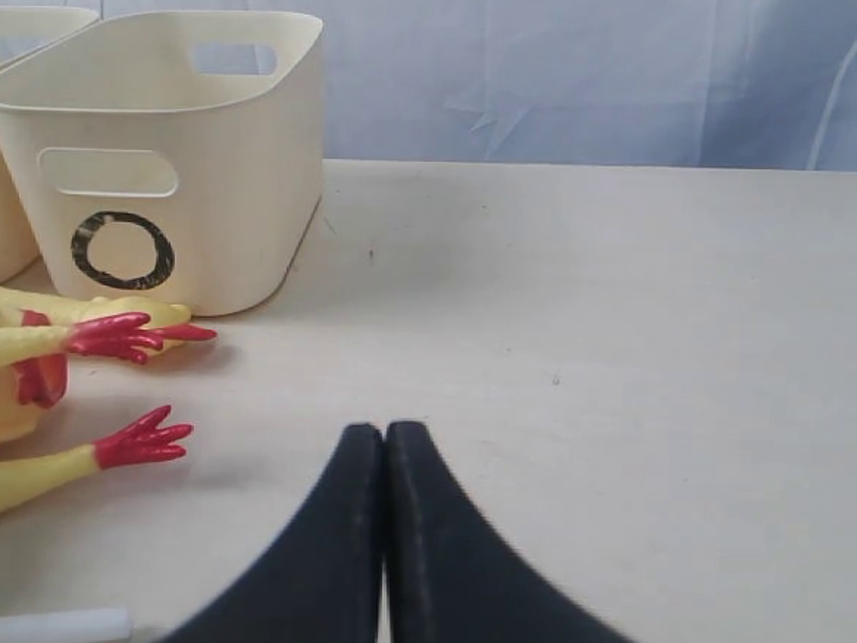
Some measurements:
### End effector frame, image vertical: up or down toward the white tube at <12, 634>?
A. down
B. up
A

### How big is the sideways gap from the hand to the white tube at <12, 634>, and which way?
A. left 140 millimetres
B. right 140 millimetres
A

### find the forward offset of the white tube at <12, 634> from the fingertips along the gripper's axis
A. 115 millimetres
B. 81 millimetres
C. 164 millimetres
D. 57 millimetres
A

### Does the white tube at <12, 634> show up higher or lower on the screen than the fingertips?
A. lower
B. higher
A

